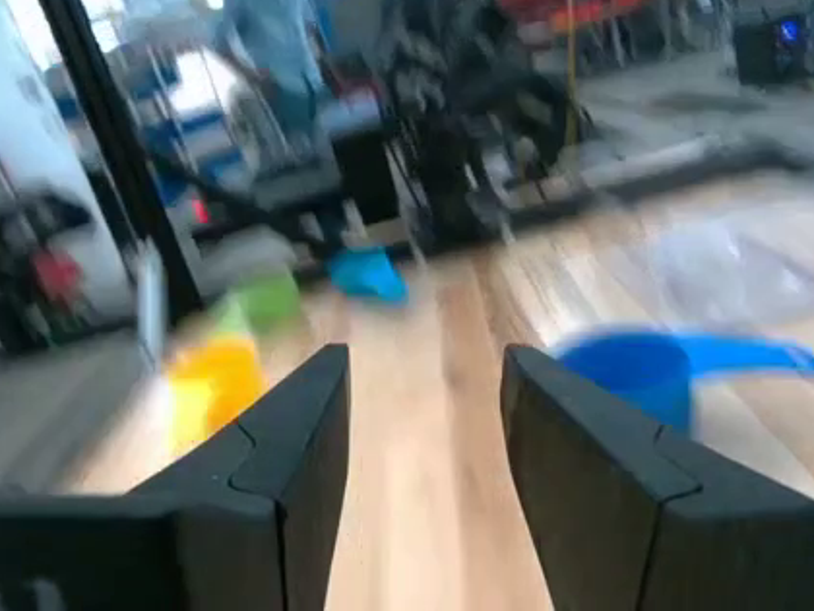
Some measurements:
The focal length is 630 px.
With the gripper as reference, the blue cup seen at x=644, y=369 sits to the right.
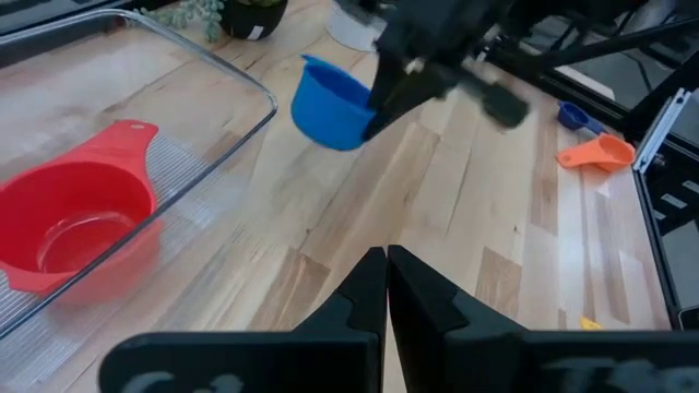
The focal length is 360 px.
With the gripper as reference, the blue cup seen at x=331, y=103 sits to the left.
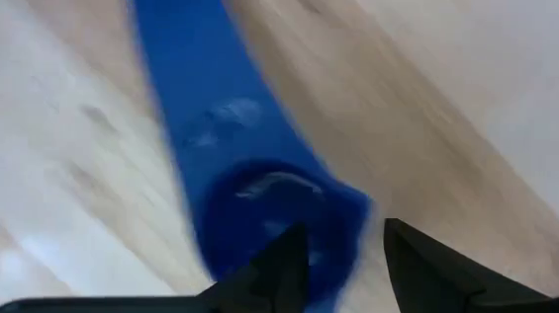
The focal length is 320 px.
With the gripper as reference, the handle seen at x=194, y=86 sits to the left.
